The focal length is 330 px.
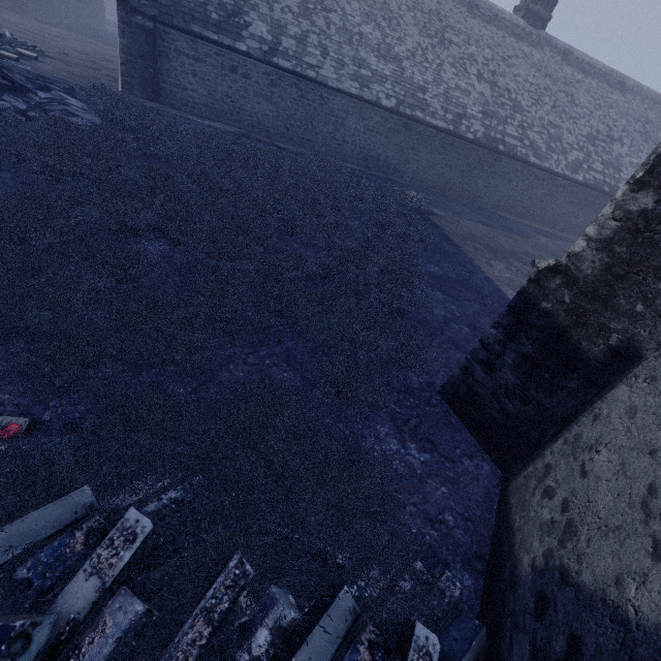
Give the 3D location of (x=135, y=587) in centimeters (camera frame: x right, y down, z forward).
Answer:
(-120, 158, 203)

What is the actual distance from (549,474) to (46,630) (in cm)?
375

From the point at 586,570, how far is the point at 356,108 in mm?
18245

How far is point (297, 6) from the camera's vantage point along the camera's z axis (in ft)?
48.7

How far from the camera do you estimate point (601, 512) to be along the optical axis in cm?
223

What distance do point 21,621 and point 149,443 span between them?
51.8 inches

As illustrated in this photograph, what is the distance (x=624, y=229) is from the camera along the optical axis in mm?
2971

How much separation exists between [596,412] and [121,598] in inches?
152

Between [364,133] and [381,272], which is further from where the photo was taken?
[364,133]

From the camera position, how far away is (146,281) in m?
4.58

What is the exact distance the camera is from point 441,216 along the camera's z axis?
14.2 meters

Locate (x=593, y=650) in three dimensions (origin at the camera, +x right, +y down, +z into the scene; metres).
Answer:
(1.36, 1.65, 1.71)

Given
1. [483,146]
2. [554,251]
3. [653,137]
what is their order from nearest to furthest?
[554,251] < [483,146] < [653,137]

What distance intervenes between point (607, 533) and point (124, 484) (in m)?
3.30

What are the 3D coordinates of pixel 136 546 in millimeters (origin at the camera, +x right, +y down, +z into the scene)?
(-1199, 1340, 2047)

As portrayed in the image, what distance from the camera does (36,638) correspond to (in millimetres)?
1565

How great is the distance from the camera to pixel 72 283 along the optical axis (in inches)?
146

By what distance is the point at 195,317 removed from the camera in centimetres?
406

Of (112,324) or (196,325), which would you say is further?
(196,325)

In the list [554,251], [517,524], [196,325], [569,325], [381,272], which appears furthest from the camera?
[554,251]

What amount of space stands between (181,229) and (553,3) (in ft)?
88.5

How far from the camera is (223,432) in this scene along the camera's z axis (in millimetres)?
2955

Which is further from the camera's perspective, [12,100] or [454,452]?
[12,100]
